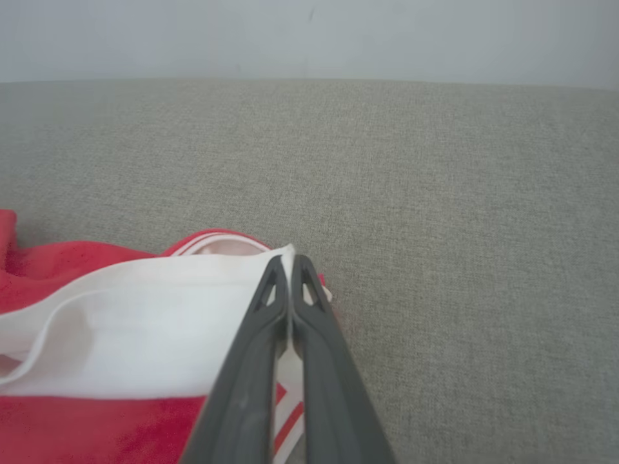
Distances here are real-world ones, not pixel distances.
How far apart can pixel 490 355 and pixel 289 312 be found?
10.3cm

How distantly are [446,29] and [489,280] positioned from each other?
0.353 metres

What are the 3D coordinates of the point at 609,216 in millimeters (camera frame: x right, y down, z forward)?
(164, -8, 172)

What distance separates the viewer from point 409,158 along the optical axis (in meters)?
0.206

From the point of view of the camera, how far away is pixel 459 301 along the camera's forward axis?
0.147 m

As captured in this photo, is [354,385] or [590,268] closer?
[354,385]

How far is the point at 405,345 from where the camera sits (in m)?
0.138

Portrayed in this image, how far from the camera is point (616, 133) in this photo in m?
0.216

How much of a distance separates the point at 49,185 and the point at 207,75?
341mm

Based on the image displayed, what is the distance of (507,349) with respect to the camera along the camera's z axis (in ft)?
0.441

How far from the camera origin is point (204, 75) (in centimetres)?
48.5

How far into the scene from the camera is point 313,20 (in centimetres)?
39.3

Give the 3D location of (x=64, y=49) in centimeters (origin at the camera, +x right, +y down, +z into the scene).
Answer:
(-40.5, -30.3, 49.0)

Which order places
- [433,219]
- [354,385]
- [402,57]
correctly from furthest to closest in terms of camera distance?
[402,57] → [433,219] → [354,385]

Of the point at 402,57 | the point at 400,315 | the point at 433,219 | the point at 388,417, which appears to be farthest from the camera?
the point at 402,57

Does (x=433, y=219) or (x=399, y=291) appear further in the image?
(x=433, y=219)

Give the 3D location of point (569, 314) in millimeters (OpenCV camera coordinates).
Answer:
(116, 37, 141)

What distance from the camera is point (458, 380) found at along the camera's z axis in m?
0.129

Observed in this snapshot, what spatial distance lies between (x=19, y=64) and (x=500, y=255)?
794 millimetres

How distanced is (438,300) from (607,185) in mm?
136

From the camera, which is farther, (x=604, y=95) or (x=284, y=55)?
(x=284, y=55)

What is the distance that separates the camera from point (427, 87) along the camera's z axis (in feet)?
0.896

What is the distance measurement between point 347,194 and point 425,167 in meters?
0.054
